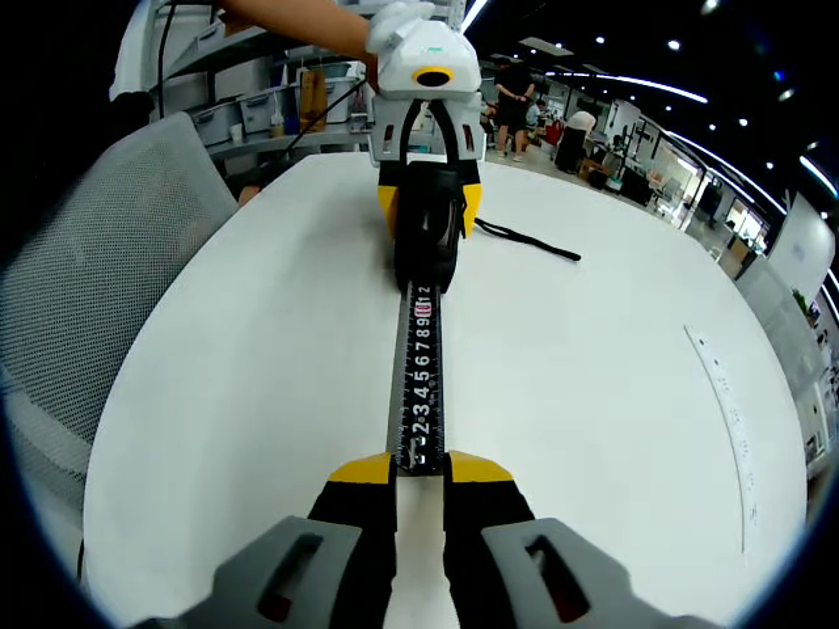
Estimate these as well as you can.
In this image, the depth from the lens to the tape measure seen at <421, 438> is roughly 12.9cm.
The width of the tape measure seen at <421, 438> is 2.5cm.
